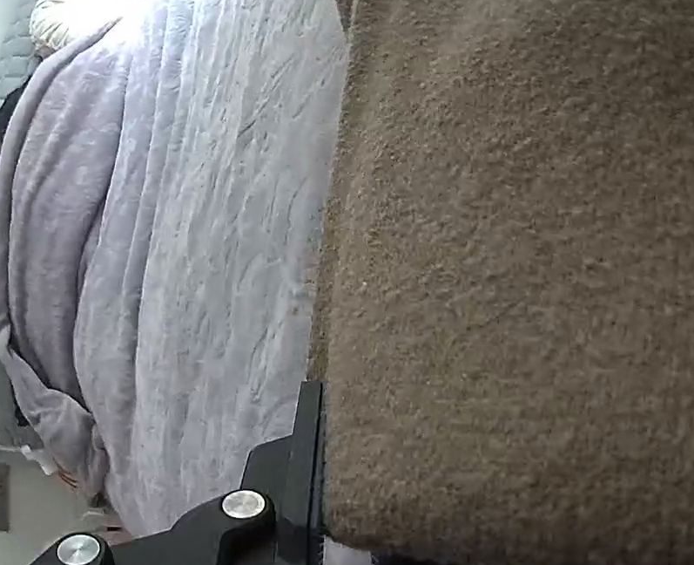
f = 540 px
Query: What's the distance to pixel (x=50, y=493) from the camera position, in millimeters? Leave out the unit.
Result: 1241
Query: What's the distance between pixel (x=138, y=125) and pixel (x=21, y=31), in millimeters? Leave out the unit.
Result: 841
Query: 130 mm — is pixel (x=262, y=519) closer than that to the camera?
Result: yes
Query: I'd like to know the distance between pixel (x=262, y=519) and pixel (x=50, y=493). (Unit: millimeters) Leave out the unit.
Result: 1513
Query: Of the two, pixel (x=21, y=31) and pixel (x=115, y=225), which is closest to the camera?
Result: pixel (x=115, y=225)
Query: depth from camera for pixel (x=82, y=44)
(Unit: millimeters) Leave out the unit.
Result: 934
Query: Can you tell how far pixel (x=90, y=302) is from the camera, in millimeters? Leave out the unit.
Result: 780
